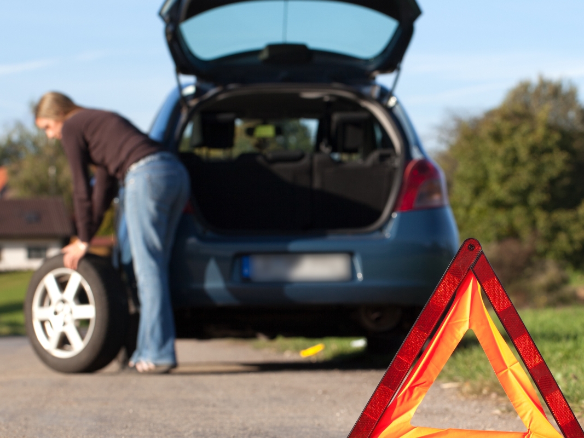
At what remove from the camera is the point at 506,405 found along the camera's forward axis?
11.5 feet

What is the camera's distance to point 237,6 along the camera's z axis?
498 centimetres

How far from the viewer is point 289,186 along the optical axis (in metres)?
4.91

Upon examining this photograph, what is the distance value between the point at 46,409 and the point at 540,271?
34730 mm

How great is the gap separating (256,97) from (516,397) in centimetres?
388

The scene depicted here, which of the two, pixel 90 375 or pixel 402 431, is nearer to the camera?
pixel 402 431

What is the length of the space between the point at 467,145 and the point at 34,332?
136ft

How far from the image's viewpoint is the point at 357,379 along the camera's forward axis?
14.8 ft

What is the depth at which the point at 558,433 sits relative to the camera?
91.8 inches

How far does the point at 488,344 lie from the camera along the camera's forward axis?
7.88ft

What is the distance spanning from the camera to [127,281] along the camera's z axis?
462 cm

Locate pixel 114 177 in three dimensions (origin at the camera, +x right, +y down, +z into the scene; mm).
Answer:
(-1049, -244, 4792)

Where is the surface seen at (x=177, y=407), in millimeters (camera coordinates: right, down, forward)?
(-502, 821, 3542)

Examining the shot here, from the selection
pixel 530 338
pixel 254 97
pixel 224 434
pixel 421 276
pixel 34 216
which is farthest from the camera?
pixel 34 216

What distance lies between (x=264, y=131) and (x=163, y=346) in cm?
211

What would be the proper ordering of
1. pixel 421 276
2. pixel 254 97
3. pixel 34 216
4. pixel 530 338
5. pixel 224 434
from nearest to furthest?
1. pixel 530 338
2. pixel 224 434
3. pixel 421 276
4. pixel 254 97
5. pixel 34 216

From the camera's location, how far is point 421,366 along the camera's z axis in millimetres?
2371

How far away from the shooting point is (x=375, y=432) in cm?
228

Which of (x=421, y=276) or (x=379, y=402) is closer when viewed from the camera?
(x=379, y=402)

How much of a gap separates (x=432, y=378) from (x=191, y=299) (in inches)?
89.5

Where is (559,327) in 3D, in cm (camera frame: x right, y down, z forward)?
(212, 86, 638)

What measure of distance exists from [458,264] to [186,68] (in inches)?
119

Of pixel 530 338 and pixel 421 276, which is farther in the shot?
pixel 421 276
